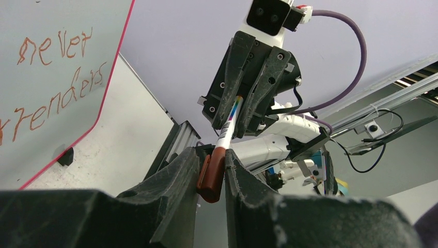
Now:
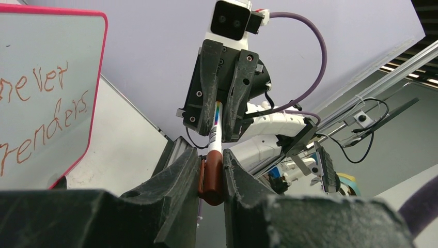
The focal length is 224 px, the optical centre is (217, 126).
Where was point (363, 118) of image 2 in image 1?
[375, 128]
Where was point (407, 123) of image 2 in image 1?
[408, 138]
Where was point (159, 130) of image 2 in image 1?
[166, 112]
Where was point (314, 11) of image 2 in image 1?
[344, 11]
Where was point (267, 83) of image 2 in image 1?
[297, 79]
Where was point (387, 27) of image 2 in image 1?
[416, 38]
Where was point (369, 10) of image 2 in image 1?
[401, 18]
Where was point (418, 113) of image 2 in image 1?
[420, 130]
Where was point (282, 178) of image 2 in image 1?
[278, 175]
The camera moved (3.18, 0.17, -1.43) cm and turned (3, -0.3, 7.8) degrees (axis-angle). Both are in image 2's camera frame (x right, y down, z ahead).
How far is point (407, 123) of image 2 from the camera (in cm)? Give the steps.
Same point in image 1: (408, 138)
Lens distortion: small
Corrected for the turn = (408, 138) rotated by (-3, 0.3, -7.8) degrees = (411, 124)
Shift in x = 411 - 407 = 4 px, too small to triangulate
Estimated depth: about 275.2 cm
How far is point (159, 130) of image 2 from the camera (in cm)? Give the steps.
Same point in image 1: (166, 112)
Lens distortion: small
Corrected for the turn = (166, 112) rotated by (-3, 0.3, -7.8) degrees = (167, 131)
Shift in x = 167 - 159 = 8 px, too small to triangulate
Estimated depth: about 82.1 cm
